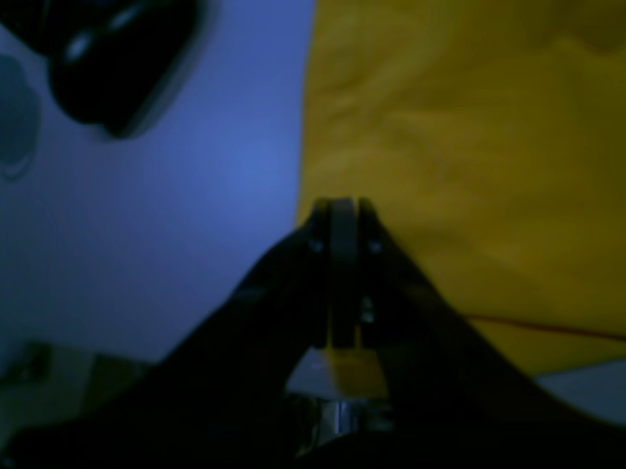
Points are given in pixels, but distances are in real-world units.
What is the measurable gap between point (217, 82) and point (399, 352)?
16.9cm

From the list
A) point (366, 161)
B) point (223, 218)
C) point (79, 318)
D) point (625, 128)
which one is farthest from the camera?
point (79, 318)

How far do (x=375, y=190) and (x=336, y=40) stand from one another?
6.8cm

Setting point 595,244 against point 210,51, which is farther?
point 210,51

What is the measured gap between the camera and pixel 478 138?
114mm

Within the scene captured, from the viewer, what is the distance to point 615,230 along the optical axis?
0.09 meters

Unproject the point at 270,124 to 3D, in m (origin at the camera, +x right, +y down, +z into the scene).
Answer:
(-0.019, -0.051, 0.166)

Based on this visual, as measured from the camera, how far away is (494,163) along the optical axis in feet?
0.36

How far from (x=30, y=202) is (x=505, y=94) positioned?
1.090 feet

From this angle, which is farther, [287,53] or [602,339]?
[287,53]

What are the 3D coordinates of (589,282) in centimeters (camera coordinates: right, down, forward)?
(8.1, 1.4, 9.7)

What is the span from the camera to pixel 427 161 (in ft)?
0.40

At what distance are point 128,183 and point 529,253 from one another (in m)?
0.22

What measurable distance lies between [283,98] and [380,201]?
71 millimetres

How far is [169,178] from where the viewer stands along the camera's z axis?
205 mm

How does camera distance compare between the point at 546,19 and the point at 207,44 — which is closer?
the point at 546,19

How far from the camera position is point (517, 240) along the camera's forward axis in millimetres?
108

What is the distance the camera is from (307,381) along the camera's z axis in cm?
13.7

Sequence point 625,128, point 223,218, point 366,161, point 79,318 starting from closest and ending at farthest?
point 625,128
point 366,161
point 223,218
point 79,318

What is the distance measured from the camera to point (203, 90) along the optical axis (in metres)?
0.20

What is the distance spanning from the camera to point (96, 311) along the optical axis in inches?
9.14

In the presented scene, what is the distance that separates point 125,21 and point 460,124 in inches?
7.39

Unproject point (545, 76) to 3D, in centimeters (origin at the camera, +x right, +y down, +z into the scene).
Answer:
(7.3, -4.9, 10.5)
